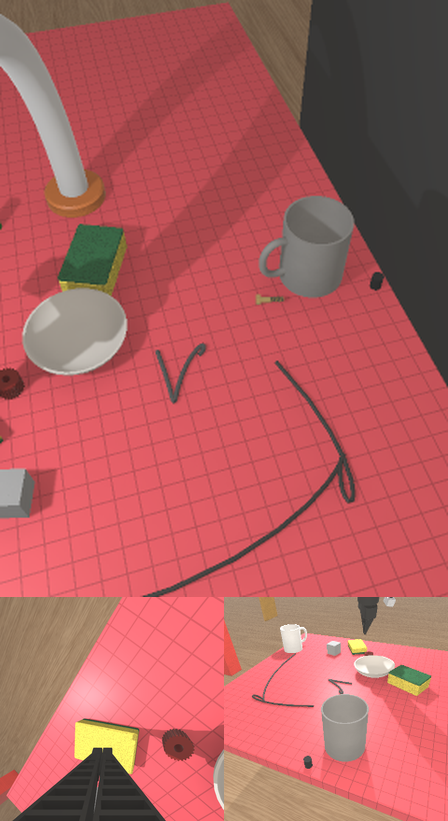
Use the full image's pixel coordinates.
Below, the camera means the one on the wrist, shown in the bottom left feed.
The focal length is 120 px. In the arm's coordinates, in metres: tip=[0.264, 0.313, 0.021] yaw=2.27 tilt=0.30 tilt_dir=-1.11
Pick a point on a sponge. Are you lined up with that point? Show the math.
Sponge: at (106, 737)
Where the gripper would land: (115, 734)
Gap right in the image ≈ -0.012 m
Gap up in the image ≈ -0.006 m
Image right, in the arm's axes = (cos(yaw), sin(yaw)) = (cos(2.27), sin(2.27)) = (-0.644, 0.765)
Image up, in the arm's axes = (-sin(yaw), cos(yaw)) = (-0.765, -0.644)
Move = gap right × image right + gap up × image up = -0.012 × (-0.644, 0.765) + (-0.006) × (-0.765, -0.644) = (0.012, -0.005) m
New position = tip + move = (0.264, 0.313) + (0.012, -0.005) = (0.276, 0.308) m
Distance to move = √(0.012² + (-0.005)²) = 0.013 m
Lined up (within 0.02 m)? 0.013 < 0.02, so yes
